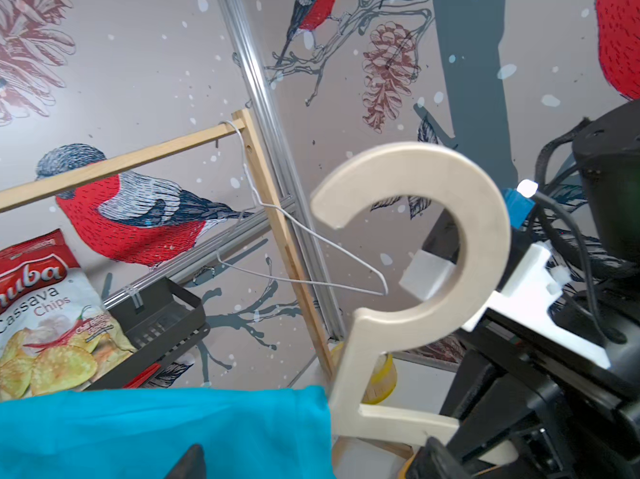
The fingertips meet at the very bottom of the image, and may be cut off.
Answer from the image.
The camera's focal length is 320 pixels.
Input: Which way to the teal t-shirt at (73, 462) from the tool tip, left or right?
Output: left
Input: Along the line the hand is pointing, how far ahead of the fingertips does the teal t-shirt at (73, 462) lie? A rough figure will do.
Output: about 0.03 m
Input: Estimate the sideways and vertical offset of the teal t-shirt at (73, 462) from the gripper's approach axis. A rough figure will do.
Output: left: 0.10 m; down: 0.04 m
